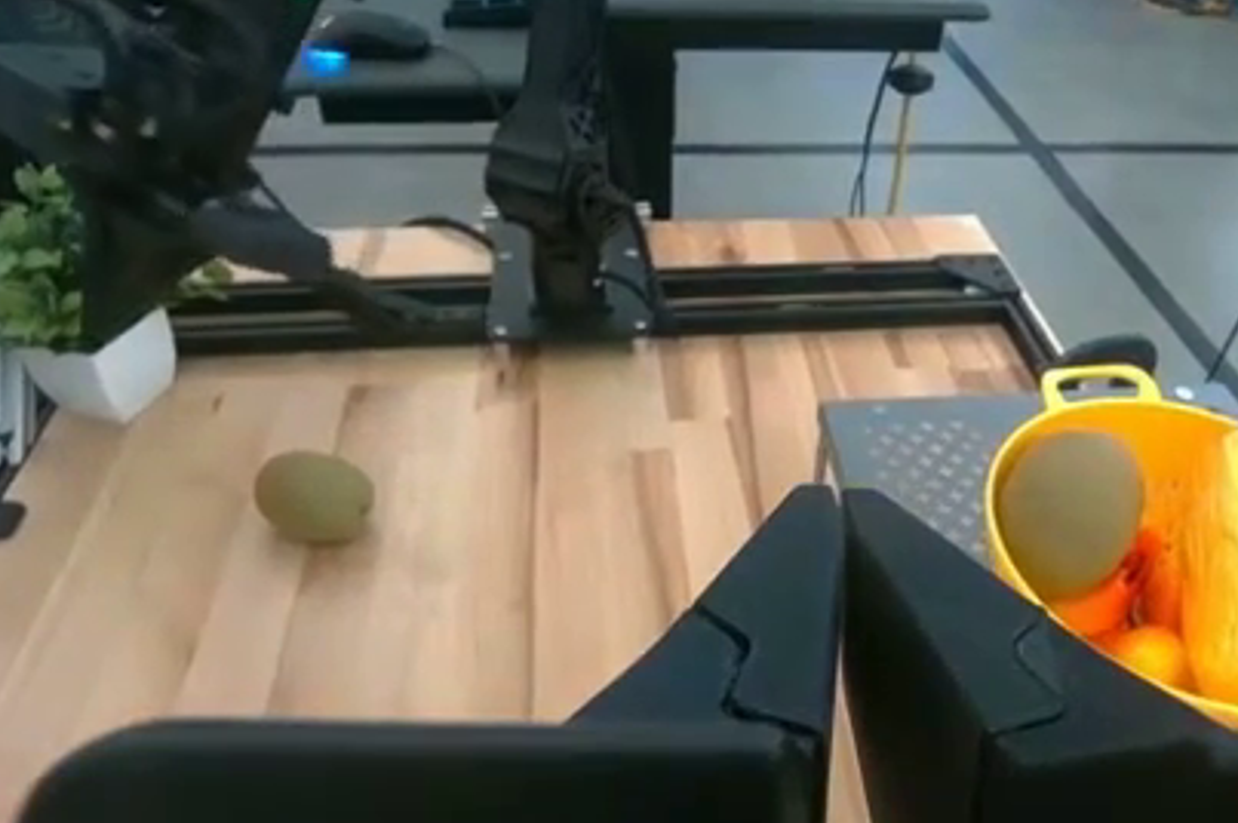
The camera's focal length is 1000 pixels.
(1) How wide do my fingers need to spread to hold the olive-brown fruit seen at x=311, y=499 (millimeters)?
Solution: 69 mm
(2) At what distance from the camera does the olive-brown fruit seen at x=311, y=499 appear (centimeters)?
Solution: 59.6 cm
